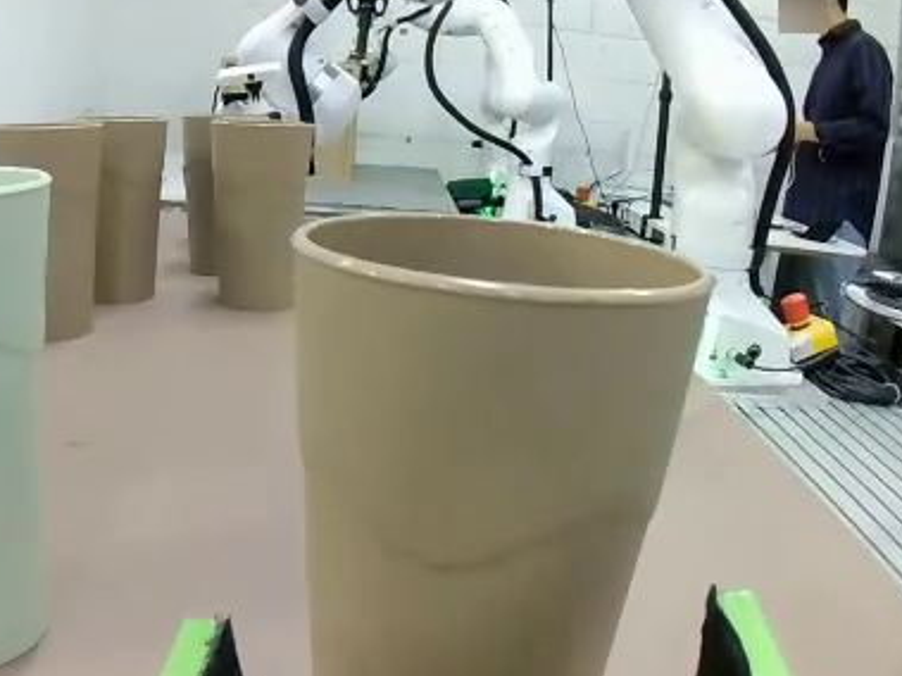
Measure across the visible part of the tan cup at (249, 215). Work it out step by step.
True size ≈ 7.3 cm
Opposite edges: (217, 215), (303, 215)
Size in pixels = 303 − 217 = 86 px
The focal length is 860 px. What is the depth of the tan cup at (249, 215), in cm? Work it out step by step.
Distance = focal length × true size ÷ size in pixels = 860 × 7.3 ÷ 86 = 73.0 cm
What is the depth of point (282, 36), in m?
0.993
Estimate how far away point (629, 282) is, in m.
0.200
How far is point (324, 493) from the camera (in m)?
0.175
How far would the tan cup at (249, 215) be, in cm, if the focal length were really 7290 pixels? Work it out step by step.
Distance = focal length × true size ÷ size in pixels = 7290 × 7.3 ÷ 86 = 618.8 cm
